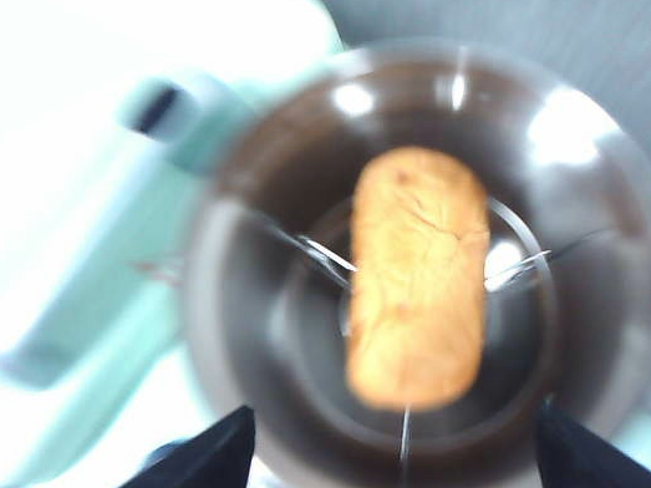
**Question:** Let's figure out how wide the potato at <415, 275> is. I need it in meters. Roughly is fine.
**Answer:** Looks like 0.04m.

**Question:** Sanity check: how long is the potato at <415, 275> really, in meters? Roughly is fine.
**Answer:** I'd say 0.09m.

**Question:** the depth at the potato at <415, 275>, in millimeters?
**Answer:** Its depth is about 173mm.

